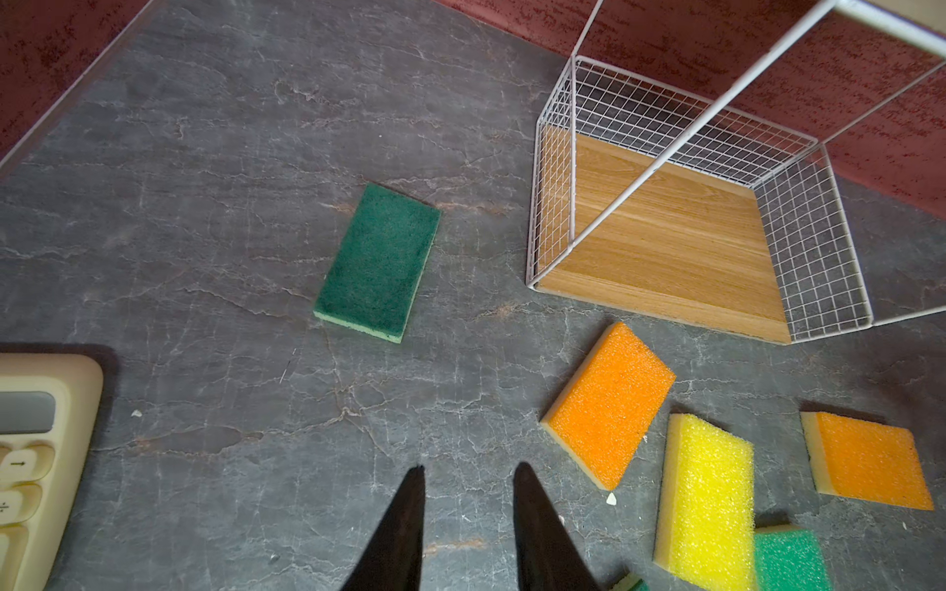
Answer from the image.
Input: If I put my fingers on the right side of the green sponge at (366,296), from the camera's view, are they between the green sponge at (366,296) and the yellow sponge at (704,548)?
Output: yes
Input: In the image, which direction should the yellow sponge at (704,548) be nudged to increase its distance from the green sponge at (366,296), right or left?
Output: right
